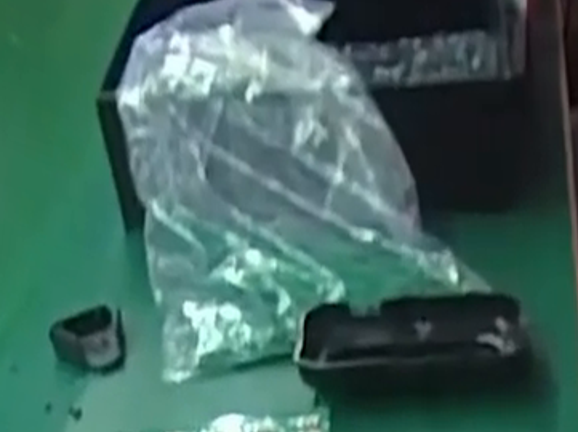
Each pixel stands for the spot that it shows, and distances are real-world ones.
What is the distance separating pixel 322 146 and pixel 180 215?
8.5cm

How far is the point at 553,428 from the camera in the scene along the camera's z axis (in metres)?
0.550

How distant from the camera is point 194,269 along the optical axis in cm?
63.7

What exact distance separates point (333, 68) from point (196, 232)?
11.7cm

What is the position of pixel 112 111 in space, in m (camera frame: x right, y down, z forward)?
(-0.096, -0.057, 0.683)

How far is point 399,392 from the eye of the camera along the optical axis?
0.558m

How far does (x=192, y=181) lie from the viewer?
2.107ft

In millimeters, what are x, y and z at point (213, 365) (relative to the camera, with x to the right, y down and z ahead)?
(-37, 75, 598)

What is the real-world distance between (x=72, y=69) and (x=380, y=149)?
600 millimetres

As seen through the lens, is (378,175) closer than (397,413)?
No

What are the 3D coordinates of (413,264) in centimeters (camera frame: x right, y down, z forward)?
(6.4, 2.5, 61.0)

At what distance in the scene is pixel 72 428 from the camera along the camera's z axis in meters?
0.567

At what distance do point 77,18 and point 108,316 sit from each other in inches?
22.45

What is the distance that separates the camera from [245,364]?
602mm

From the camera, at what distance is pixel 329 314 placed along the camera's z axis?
600 millimetres

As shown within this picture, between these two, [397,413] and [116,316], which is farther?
[116,316]

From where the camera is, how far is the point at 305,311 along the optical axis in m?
0.596

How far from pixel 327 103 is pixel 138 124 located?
0.348 ft

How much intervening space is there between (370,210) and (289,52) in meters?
0.098

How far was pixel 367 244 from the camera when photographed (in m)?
0.632
